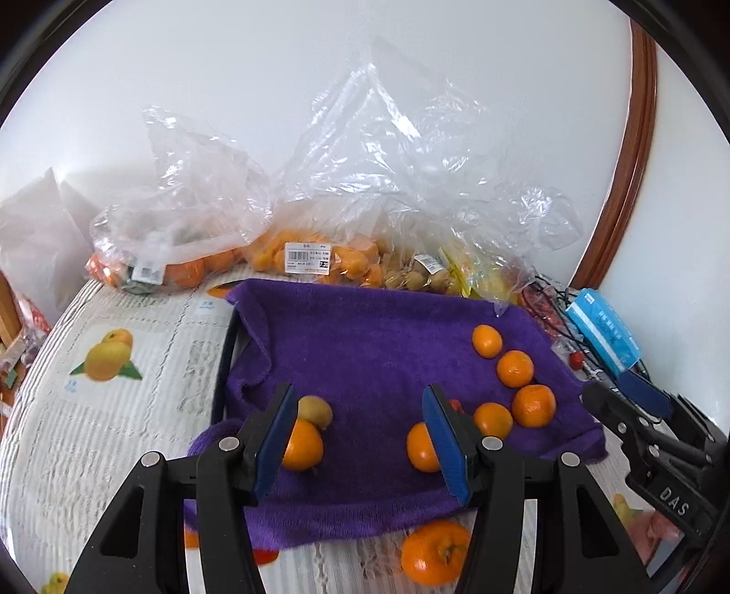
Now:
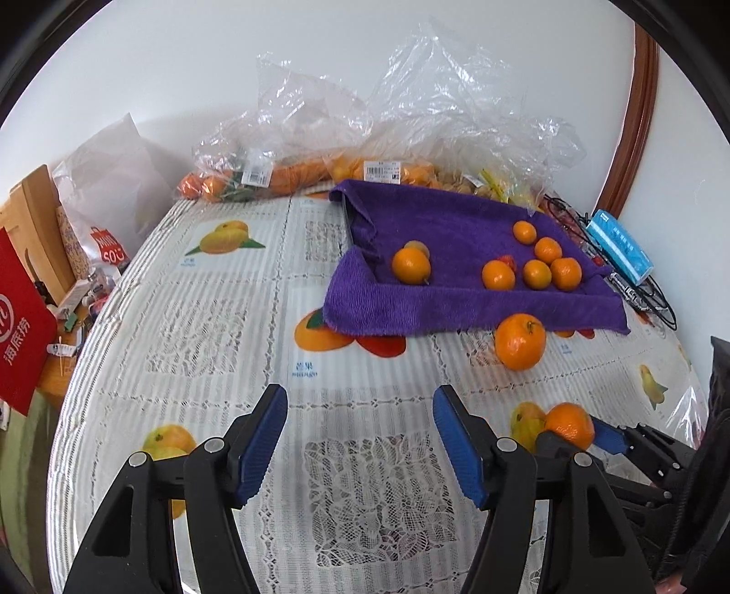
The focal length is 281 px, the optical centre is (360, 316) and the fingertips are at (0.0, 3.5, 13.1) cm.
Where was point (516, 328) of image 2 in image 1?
[427, 554]
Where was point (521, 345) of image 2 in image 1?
[429, 573]
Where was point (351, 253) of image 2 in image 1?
[201, 440]
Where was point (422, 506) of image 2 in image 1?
out of view
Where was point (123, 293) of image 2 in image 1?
[22, 407]
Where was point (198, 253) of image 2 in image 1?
[81, 375]
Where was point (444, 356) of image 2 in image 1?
[328, 567]
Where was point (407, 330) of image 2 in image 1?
[276, 547]
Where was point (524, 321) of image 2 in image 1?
[442, 544]
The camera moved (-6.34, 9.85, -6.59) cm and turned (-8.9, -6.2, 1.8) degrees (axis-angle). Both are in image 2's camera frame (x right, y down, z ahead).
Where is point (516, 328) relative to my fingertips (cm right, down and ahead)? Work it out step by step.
Same point in image 1: (427, 554)
Lens distortion: too large to triangulate
Depth by eye ≈ 18.4 cm
Right of the camera ≈ 11.5 cm
Down from the camera ≈ 0.9 cm
From the fingertips = (right, down, depth) − fingertips = (11.5, 0.9, 18.4) − (0.0, 3.5, 13.1) = (11.5, -2.6, 5.3) cm
Between the fingers? no
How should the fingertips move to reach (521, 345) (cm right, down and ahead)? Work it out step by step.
Same point in image 1: (429, 573)
Lens distortion: too large to triangulate
Depth by eye ≈ 17.9 cm
Right of the camera ≈ 11.7 cm
Down from the camera ≈ 2.1 cm
From the fingertips = (right, down, depth) − fingertips = (11.7, 2.1, 17.9) − (0.0, 3.5, 13.1) = (11.7, -1.4, 4.8) cm
Between the fingers? no
